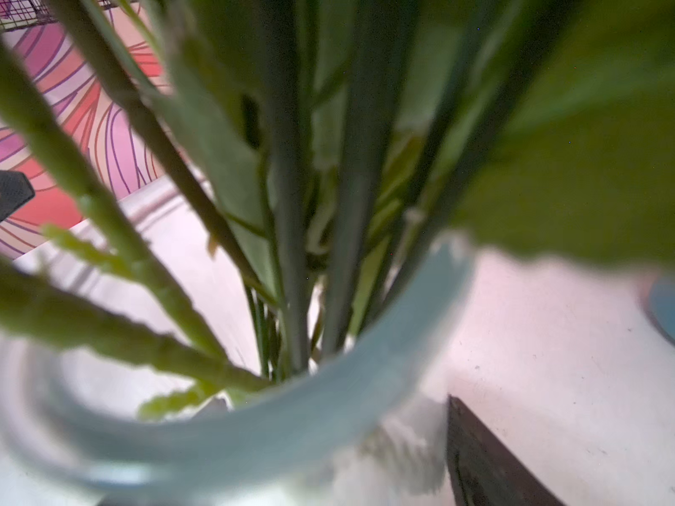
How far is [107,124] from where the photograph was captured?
56.0 cm

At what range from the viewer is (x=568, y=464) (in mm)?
171

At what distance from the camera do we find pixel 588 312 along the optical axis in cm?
23.8

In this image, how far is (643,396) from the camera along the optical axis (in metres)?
0.191

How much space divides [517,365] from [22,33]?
0.789 m

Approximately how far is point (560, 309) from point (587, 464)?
4.33 inches

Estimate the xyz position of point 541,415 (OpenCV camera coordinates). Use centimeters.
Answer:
(13.5, 10.1, 19.1)

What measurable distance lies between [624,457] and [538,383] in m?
0.050

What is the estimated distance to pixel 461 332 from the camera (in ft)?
0.790

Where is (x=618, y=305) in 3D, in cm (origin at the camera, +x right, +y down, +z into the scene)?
(23.2, 4.0, 23.9)

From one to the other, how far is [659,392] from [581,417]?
0.055 meters

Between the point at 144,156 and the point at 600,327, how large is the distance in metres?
0.801

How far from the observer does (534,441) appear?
18.1 cm

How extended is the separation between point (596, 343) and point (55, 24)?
0.830m

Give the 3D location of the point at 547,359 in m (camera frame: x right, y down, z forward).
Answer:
(0.157, 0.075, 0.216)

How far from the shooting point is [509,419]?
0.192 m

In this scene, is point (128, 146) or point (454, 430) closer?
point (454, 430)

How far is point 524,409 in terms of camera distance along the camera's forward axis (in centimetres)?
19.4

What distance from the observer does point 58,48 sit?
0.476 meters
